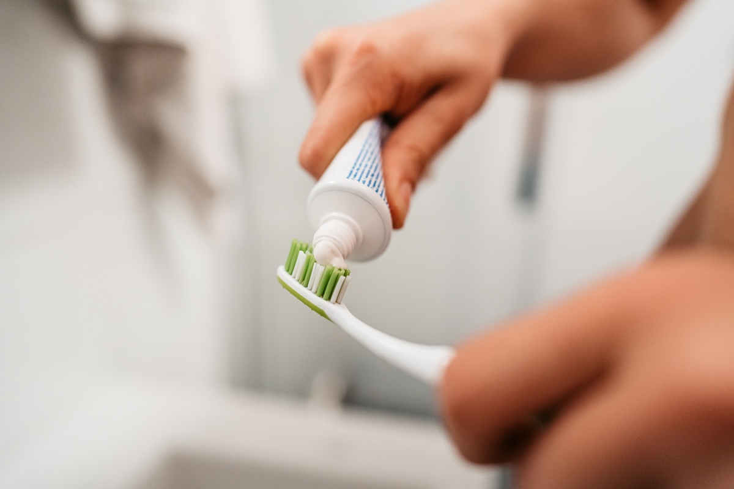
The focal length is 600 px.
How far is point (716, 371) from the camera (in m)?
0.177
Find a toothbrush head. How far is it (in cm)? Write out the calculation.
Position in the image: (312, 278)
Endpoints: (287, 258), (341, 301)
Apparent span = √((341 − 287)² + (301 − 258)²) = 69 px
Real span ≈ 2.8 cm
Depth = focal length × real span / apparent span = 600 × 2.8 / 69 = 24.3 cm
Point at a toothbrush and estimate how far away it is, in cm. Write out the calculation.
Position in the image: (331, 308)
Endpoints: (286, 261), (440, 379)
Apparent span = √((440 − 286)² + (379 − 261)²) = 194 px
Real span ≈ 7.8 cm
Depth = focal length × real span / apparent span = 600 × 7.8 / 194 = 24.1 cm
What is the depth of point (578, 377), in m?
0.207
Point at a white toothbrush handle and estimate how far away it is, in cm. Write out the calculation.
Position in the image: (396, 348)
Endpoints: (326, 313), (443, 371)
Apparent span = √((443 − 326)² + (371 − 313)²) = 131 px
Real span ≈ 5.2 cm
Depth = focal length × real span / apparent span = 600 × 5.2 / 131 = 23.8 cm
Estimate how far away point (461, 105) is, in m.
0.312
